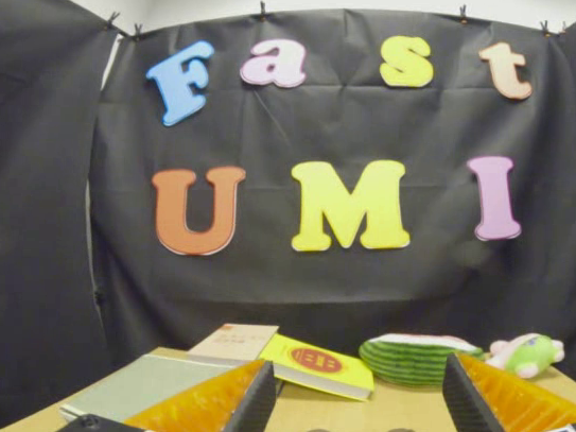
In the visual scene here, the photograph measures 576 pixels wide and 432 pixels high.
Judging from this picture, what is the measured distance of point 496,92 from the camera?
984 mm

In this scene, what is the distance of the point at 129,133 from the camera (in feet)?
4.06

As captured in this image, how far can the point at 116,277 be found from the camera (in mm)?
1145

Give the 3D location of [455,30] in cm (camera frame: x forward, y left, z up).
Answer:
(106.8, -63.5, 88.4)

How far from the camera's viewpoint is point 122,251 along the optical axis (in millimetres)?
1127

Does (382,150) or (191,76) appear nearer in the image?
(382,150)

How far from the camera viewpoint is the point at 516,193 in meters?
0.92

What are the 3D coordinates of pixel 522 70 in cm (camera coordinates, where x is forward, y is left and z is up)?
(97.8, -87.5, 66.9)

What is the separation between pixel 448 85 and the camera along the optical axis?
40.91 inches

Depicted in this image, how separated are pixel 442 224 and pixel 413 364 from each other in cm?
51.4

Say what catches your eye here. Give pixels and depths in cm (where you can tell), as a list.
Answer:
- green striped cushion (414, 359): 65.1 cm
- paler book (233, 342): 80.9 cm
- flat grey-green folder (138, 387)
- yellow book (318, 365): 72.0 cm

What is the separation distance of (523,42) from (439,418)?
1544 mm

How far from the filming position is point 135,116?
126.4 centimetres

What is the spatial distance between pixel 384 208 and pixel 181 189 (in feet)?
2.29

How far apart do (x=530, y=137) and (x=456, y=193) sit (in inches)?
14.85

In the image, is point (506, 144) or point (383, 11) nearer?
point (506, 144)

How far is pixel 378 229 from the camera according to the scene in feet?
3.32
